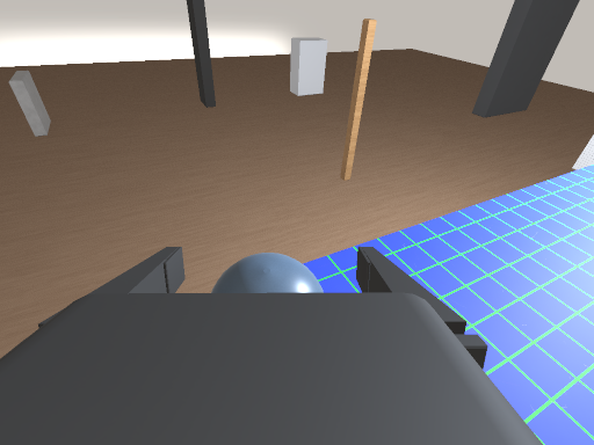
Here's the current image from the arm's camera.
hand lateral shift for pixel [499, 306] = right 168 mm
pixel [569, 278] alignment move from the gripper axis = right 245 mm, then down 56 mm
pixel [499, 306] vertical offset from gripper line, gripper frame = down 65 mm
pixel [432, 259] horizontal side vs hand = right
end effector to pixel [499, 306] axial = 63 mm
